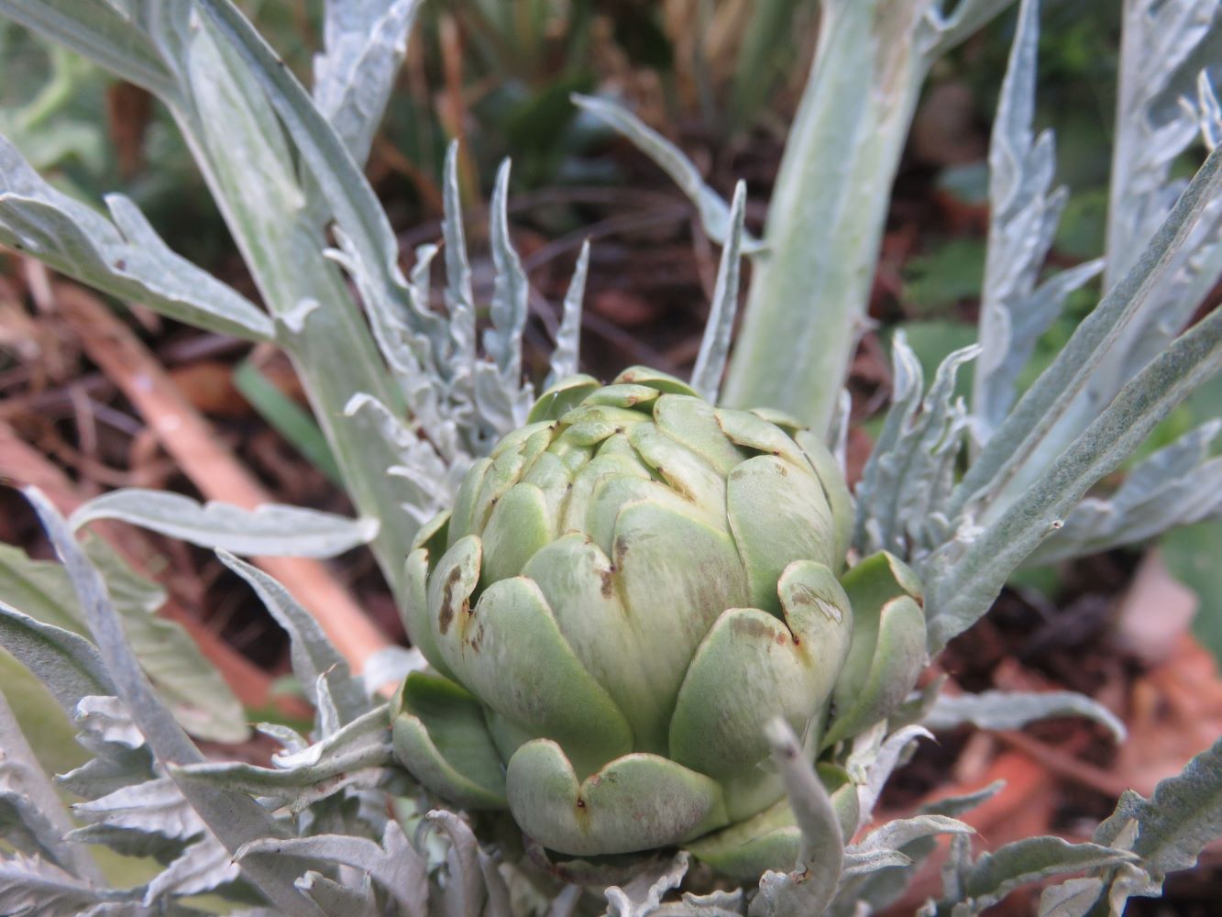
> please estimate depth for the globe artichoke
Approximately 208 millimeters.
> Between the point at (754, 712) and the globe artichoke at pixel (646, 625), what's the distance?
Approximately 20 millimeters.
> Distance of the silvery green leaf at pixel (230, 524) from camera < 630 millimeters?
Yep.
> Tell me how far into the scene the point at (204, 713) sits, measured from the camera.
Approximately 295 millimeters.
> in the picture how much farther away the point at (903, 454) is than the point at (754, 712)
Approximately 47 millimeters.
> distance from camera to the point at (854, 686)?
Approximately 225 millimeters.
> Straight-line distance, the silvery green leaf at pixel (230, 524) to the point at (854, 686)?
Approximately 127 millimeters.
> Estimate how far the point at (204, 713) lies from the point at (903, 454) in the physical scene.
Approximately 157 millimeters.
